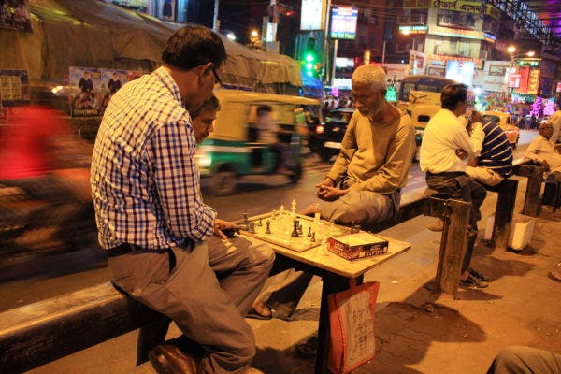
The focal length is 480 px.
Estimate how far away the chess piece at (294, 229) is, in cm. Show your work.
Endpoints: (295, 219), (295, 237)
Physical span ≈ 11.8 cm
Span in pixels = 237 - 219 = 18 px
Distance = focal length · physical span / span in pixels = 480 · 11.8 / 18 = 314.7 cm
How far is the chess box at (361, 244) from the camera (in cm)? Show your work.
Endpoints: (328, 250), (387, 240)
Physical span ≈ 35.3 cm
Span in pixels = √((387 - 328)² + (250 - 240)²) = 60 px
Distance = focal length · physical span / span in pixels = 480 · 35.3 / 60 = 282.4 cm
